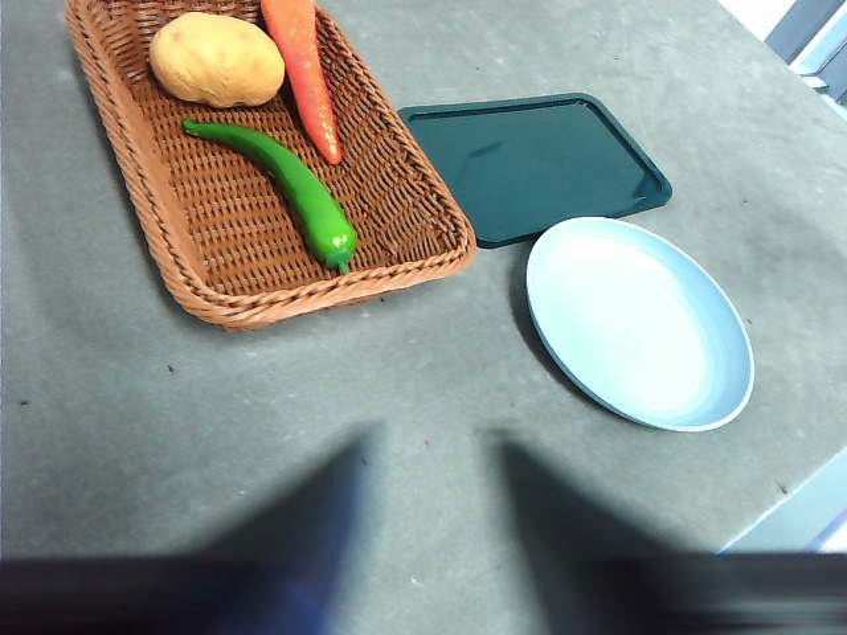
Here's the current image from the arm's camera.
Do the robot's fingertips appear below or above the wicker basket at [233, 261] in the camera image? below
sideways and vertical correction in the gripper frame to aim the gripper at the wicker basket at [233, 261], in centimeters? 12.9 to the left / 3.0 down
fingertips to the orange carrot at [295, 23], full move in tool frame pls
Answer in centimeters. 10.3 to the left / 12.1 up / 38.8 forward
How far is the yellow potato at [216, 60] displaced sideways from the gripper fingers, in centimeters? 15.1 to the left
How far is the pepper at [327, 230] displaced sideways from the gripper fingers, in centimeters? 6.9 to the left
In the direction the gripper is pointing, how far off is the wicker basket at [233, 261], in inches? 10.3
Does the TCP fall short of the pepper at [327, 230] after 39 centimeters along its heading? no
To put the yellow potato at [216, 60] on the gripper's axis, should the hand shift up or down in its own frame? up
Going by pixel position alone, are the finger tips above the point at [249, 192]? no
